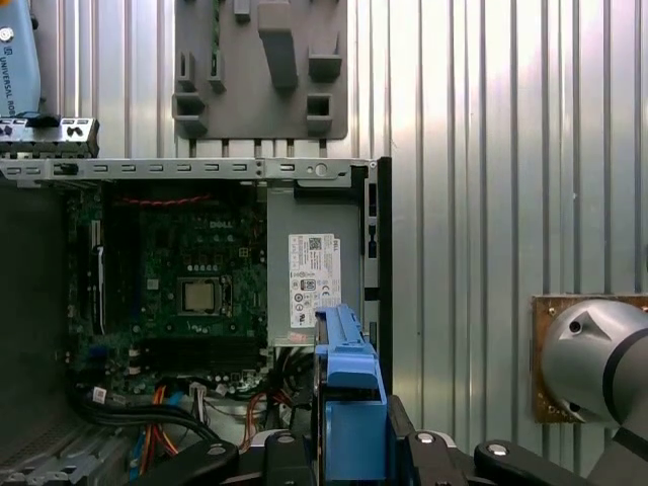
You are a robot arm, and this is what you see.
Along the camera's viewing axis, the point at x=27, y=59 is forty-four centimetres out.
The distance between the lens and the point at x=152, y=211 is forty-seven centimetres.
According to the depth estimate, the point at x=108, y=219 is forty-one centimetres from the camera.
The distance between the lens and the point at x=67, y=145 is thirty-five centimetres.
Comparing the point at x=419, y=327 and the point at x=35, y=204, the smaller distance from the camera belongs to the point at x=35, y=204.
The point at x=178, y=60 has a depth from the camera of forty-eight centimetres.
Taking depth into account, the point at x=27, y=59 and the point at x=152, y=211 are twenty-one centimetres apart.
